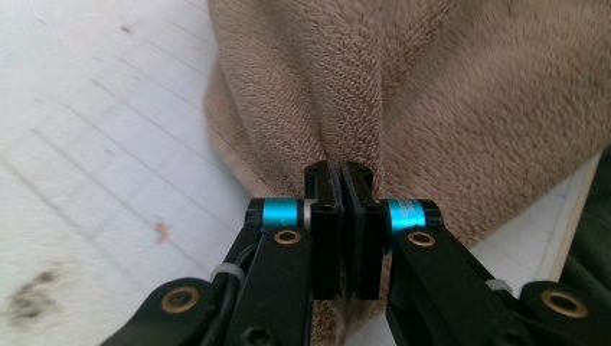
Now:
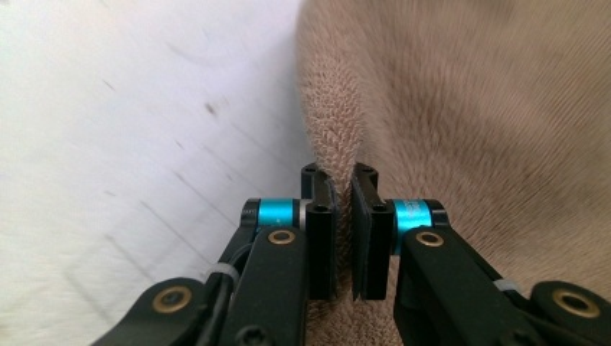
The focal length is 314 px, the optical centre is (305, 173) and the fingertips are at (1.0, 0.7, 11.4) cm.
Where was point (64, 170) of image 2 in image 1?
out of view
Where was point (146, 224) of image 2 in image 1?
[67, 119]
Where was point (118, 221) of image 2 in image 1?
[42, 118]
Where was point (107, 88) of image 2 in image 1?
[38, 23]
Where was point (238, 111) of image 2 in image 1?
[150, 28]
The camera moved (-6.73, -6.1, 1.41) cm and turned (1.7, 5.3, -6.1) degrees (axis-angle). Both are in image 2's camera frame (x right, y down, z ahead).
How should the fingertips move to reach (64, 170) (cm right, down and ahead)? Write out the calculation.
Same point in image 1: out of view, so can't triangulate
Estimated depth ≈ 14.6 cm
Right of the camera ≈ -11.4 cm
Down from the camera ≈ -0.1 cm
Offset = (right, down, depth) - fingertips = (-11.4, -0.1, 14.6) - (1.0, 0.7, 11.4) = (-12.4, -0.8, 3.2) cm
Between the fingers? no
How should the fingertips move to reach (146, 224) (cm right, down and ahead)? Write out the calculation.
Same point in image 1: (67, 119)
Lens distortion: small
Without the rotation = (67, 119) rotated by (-1.7, -5.3, 6.1) degrees = (27, 96)
Shift in y = 96 - 224 = -128 px
Pixels from centre = 96 - 173 = -77 px
Depth = (focal length · move down - pixels from centre · move ahead) / shift = (314 · (-6.1) - (-77) · 1.41) / (-128) = (-1915.4 - (-108.57)) / (-128) = -1806.83 / (-128) = 14.1 cm
Right of the camera = (x - centre x) · depth / focal length = (146 - 305) · 14.1 / 314 = -7.1 cm
Down from the camera = (y - centre y) · depth / focal length = (224 - 173) · 14.1 / 314 = 2.3 cm
Offset = (right, down, depth) - fingertips = (-7.1, 2.3, 14.1) - (1.0, 0.7, 11.4) = (-8.1, 1.6, 2.7) cm
Between the fingers? no
